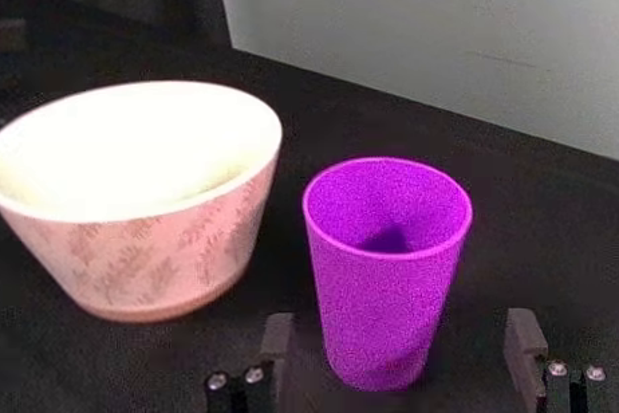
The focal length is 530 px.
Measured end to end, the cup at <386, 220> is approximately 9.9 centimetres.
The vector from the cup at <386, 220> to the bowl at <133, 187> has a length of 16.1 centimetres.
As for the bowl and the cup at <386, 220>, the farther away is the bowl.
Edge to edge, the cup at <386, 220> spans 5.3 centimetres.
